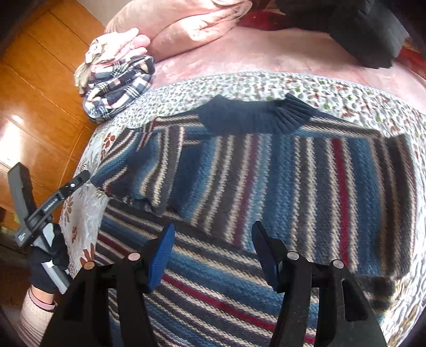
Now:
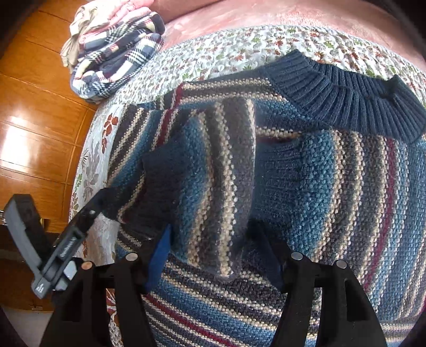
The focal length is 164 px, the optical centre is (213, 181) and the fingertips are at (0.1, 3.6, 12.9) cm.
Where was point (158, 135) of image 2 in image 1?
[140, 146]
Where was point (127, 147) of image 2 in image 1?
[120, 153]
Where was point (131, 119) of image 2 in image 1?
[124, 137]
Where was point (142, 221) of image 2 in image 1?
[117, 189]
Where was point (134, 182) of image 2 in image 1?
[119, 168]
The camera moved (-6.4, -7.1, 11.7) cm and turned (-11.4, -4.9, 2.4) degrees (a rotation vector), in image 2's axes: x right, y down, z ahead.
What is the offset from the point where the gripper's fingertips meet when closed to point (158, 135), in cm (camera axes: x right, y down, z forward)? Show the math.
Same point in image 1: (140, 146)
Lens distortion: too large to triangulate
Depth by eye ≈ 17.8 cm
Right of the camera ≈ -6.4 cm
Down from the camera ≈ -5.4 cm
Offset = (right, down, depth) - fingertips = (-6.4, -5.4, 17.8) - (0.1, 3.6, 12.9) = (-6.5, -9.0, 4.9) cm
Between the fingers? no
